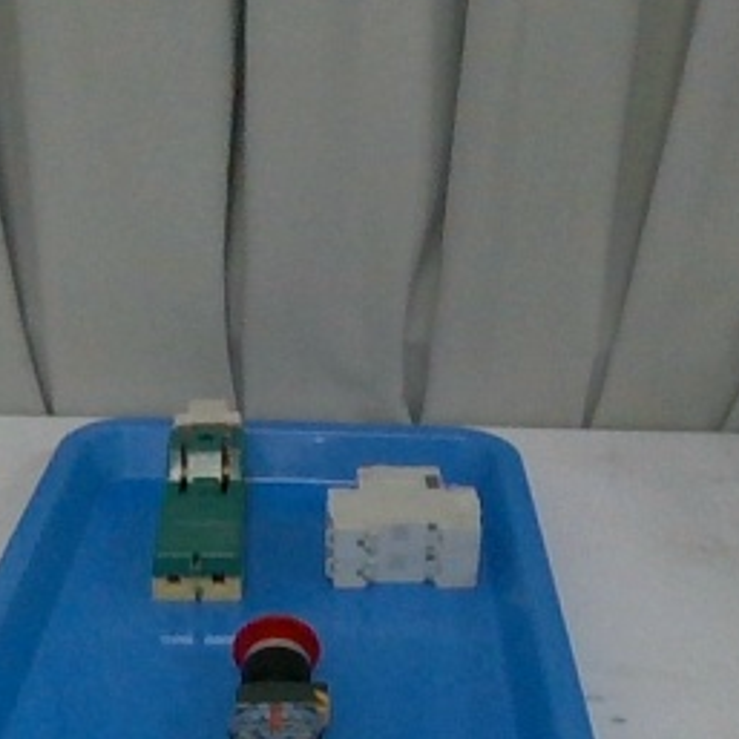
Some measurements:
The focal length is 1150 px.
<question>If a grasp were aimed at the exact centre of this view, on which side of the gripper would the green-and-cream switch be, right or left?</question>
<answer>Left</answer>
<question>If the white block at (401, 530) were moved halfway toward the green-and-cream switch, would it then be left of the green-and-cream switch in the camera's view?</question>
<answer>No</answer>
